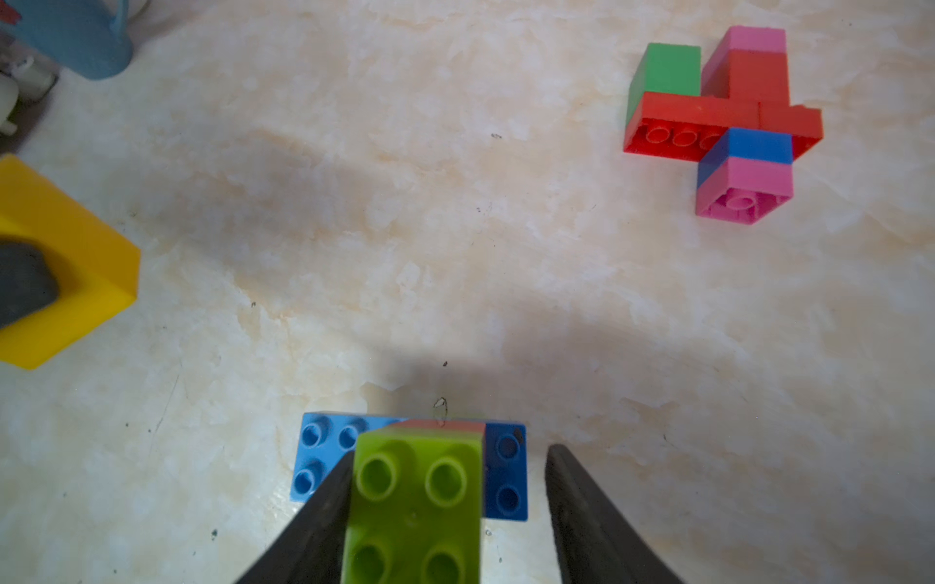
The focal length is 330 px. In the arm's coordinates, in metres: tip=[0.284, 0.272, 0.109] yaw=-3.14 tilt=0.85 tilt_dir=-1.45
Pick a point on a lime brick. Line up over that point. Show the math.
Lime brick: pixel (414, 506)
Where the gripper would land: (457, 467)
Error right in the image ≈ -0.007 m
Error up in the image ≈ -0.005 m
Image right, in the arm's axes = (cos(yaw), sin(yaw)) = (cos(-3.14), sin(-3.14)) = (-1.000, -0.002)
Image up, in the arm's axes = (-sin(yaw), cos(yaw)) = (0.002, -1.000)
Move = error right × image right + error up × image up = -0.007 × (-1.000, -0.002) + (-0.005) × (0.002, -1.000) = (0.007, 0.005) m
New position = tip + move = (0.284, 0.272) + (0.007, 0.005) = (0.291, 0.277) m
Distance to move = √(0.007² + 0.005²) = 0.009 m
Lined up before the move (within 0.02 m)? 0.009 < 0.02, so yes
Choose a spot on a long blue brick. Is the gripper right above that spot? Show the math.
Long blue brick: pixel (324, 454)
Where the gripper would land: (457, 467)
Error right in the image ≈ -0.054 m
Error up in the image ≈ -0.001 m
Image right, in the arm's axes = (cos(yaw), sin(yaw)) = (cos(-3.14), sin(-3.14)) = (-1.000, -0.002)
Image up, in the arm's axes = (-sin(yaw), cos(yaw)) = (0.002, -1.000)
Move = error right × image right + error up × image up = -0.054 × (-1.000, -0.002) + (-0.001) × (0.002, -1.000) = (0.054, 0.001) m
New position = tip + move = (0.284, 0.272) + (0.054, 0.001) = (0.338, 0.273) m
Distance to move = √(0.054² + 0.001²) = 0.054 m
Lined up (within 0.02 m)? 0.054 ≥ 0.02, so no
